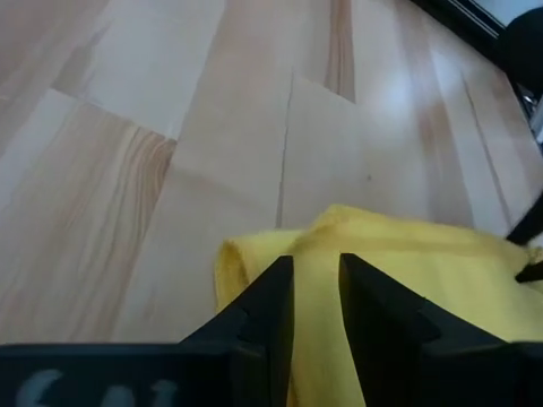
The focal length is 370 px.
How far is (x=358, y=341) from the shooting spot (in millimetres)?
85

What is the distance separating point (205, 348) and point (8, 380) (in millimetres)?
20

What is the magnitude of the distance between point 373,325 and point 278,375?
0.022 metres

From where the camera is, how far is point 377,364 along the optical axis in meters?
0.074

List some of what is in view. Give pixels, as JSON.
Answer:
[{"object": "yellow fabric", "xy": [412, 277]}]

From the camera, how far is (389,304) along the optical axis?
0.071 metres

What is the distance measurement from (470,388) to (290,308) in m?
0.041

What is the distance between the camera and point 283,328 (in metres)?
0.072

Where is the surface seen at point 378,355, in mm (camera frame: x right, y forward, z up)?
(22, 73, -31)

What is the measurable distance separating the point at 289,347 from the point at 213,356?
0.051 meters

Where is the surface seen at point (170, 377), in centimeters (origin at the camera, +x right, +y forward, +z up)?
(-1.0, 3.5, -1.7)

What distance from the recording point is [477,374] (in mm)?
42

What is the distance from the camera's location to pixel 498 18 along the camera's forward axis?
428 millimetres

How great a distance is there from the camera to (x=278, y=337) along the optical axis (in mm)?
65

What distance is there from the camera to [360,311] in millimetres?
83
